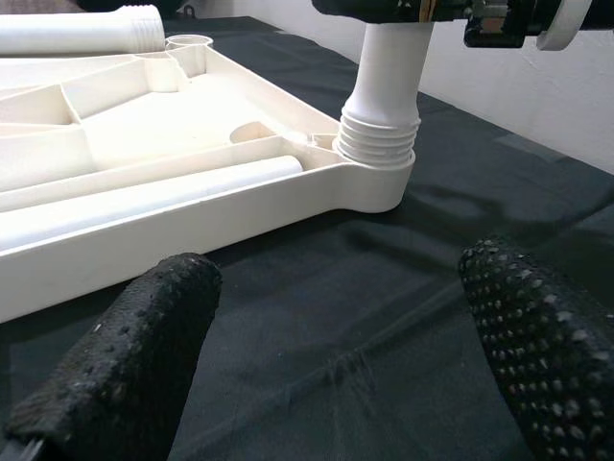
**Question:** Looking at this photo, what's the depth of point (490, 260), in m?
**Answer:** 0.086 m

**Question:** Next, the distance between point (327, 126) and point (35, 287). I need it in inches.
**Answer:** 8.4 in

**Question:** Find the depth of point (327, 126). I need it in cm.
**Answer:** 30.1 cm

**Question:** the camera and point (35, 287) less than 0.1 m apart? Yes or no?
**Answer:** no

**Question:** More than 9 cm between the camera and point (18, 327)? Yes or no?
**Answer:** yes

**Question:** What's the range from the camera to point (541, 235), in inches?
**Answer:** 11.3 in

